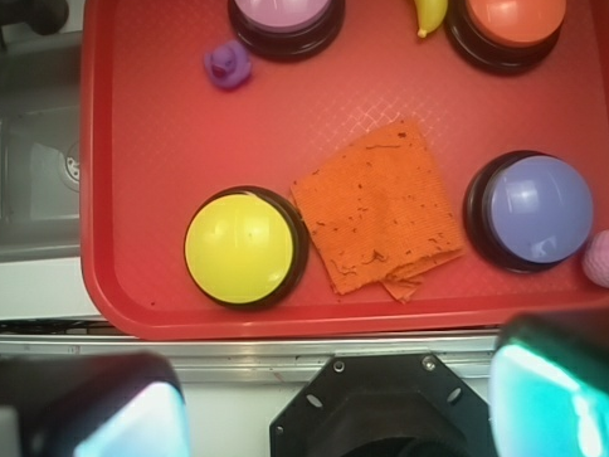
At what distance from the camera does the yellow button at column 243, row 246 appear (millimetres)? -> Maybe 255 millimetres.
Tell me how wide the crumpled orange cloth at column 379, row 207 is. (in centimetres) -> My estimate is 9.8 centimetres.
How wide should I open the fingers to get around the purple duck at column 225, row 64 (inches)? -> It measures about 1.4 inches.
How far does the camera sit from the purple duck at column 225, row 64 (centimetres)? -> Approximately 29.5 centimetres.
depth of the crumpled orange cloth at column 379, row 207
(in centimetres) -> 28.6 centimetres or so.
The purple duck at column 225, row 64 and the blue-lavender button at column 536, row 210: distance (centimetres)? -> Straight line: 23.7 centimetres.
